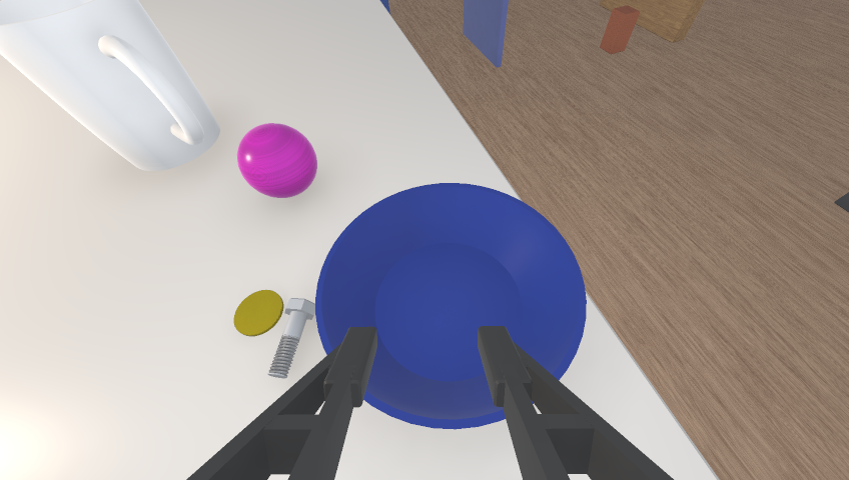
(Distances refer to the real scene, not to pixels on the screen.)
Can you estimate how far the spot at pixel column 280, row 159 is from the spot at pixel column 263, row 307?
7.7 cm
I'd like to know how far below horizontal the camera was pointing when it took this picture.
54°
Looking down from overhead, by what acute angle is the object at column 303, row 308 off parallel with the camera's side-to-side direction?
84°
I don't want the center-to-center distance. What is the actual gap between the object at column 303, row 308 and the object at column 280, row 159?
6.6 cm
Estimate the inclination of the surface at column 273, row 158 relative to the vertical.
40°
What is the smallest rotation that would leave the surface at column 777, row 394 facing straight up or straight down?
0°
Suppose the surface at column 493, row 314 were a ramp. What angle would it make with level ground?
0°
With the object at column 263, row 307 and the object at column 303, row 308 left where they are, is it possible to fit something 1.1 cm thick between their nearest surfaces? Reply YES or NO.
NO
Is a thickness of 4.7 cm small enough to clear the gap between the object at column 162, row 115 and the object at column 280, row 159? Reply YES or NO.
NO
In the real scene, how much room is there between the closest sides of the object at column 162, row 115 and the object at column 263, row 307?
10.9 cm
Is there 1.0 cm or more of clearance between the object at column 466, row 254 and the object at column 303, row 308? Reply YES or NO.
YES
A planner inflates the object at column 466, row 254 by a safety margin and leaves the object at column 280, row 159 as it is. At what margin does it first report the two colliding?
5.6 cm
